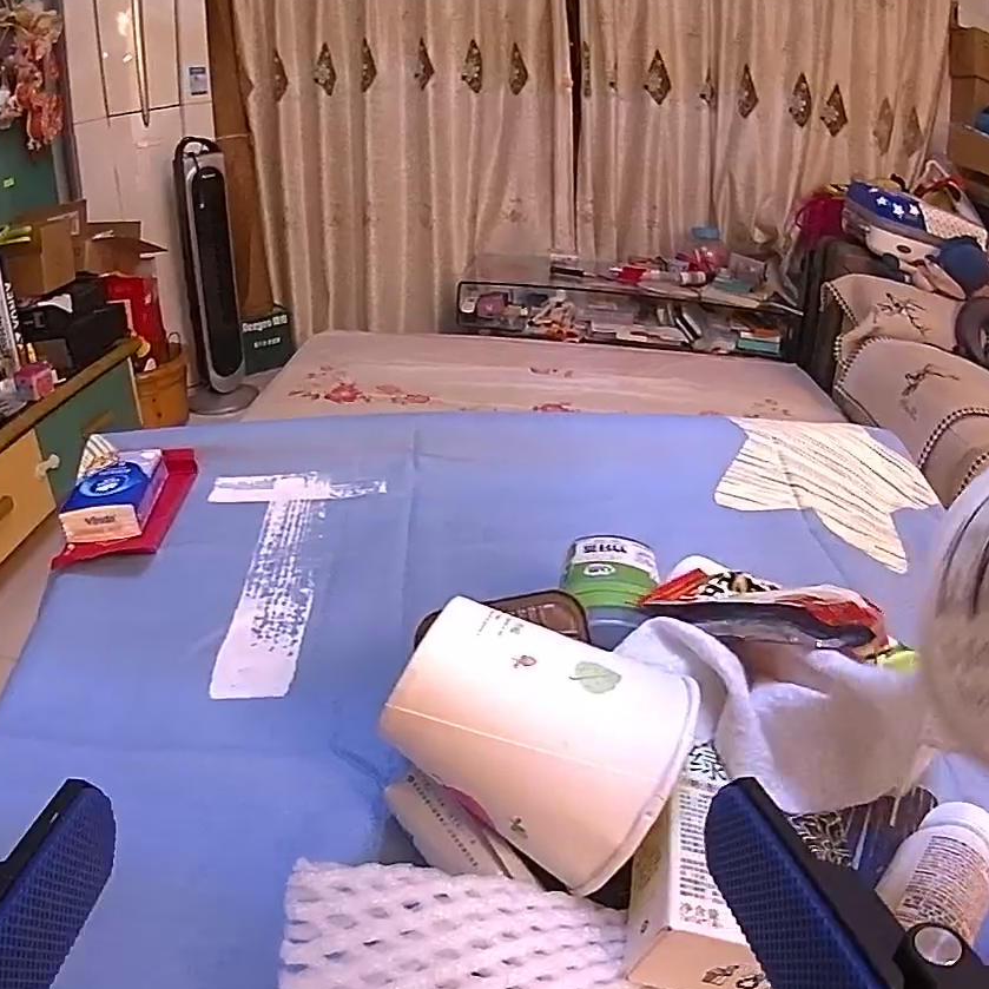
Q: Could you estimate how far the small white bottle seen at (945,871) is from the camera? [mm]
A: 181 millimetres.
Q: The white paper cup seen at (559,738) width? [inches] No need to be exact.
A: Around 3 inches across.
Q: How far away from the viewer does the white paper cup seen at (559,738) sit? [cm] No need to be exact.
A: It's roughly 21 centimetres from the lens.
